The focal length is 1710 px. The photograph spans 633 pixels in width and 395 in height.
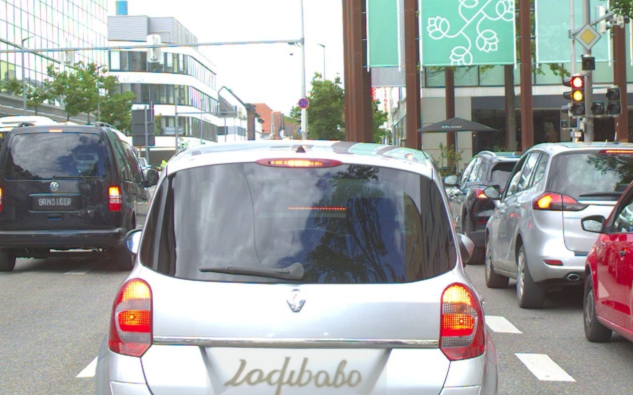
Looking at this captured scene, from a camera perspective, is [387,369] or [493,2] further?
[493,2]

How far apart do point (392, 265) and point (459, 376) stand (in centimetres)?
52

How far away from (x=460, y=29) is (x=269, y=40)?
7307 mm

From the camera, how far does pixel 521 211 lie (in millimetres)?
18870

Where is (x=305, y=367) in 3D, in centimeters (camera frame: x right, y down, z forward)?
(-4, 67, 679)

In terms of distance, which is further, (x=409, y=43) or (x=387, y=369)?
(x=409, y=43)

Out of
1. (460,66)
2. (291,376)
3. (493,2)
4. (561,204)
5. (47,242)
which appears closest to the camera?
(291,376)

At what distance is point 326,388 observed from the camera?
673cm

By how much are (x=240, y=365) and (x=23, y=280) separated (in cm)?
1325

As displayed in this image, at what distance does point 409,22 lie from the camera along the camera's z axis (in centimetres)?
6473

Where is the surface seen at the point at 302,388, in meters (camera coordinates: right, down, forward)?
(-0.06, 0.75, 6.73)

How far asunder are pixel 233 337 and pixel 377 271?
2.04 ft

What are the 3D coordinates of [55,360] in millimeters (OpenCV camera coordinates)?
(-1889, 1173, 12399)

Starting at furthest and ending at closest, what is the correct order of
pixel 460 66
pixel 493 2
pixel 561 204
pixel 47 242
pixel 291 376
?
1. pixel 460 66
2. pixel 493 2
3. pixel 47 242
4. pixel 561 204
5. pixel 291 376

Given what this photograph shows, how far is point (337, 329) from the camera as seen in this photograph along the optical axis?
270 inches

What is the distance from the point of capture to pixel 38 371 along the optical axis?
1185 cm

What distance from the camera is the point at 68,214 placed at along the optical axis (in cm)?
2084

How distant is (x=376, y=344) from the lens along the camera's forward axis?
22.0 ft

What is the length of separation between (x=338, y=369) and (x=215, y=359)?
484 millimetres

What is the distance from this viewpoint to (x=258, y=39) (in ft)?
214

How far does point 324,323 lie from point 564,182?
986cm

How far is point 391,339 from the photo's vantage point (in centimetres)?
670

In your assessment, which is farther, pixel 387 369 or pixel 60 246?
pixel 60 246
